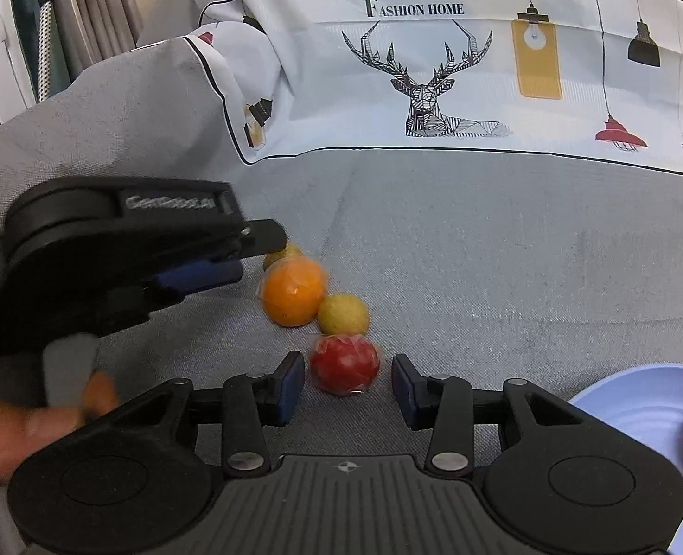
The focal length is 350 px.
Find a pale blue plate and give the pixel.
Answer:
[639,399]

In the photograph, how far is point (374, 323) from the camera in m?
0.196

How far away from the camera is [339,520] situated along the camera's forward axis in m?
0.043

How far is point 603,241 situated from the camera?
0.666ft

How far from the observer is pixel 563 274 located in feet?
0.633

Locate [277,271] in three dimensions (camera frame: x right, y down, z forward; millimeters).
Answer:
(-36, -3, 196)

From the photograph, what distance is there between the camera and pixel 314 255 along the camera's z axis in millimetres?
244

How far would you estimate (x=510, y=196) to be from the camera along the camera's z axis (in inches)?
10.13

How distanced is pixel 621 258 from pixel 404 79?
13.29 inches

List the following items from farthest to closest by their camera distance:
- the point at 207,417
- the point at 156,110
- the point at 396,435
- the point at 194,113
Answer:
the point at 194,113 → the point at 156,110 → the point at 396,435 → the point at 207,417

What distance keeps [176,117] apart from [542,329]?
0.332 m

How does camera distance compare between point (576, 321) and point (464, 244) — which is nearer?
point (576, 321)

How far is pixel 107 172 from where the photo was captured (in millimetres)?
203

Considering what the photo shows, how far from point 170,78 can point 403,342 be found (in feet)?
1.009

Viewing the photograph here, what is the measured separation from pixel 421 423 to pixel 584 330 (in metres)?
0.137

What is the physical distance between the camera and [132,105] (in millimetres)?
222

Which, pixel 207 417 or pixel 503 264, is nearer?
pixel 207 417

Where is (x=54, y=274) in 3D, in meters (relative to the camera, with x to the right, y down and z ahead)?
(-0.081, -0.001, 0.074)
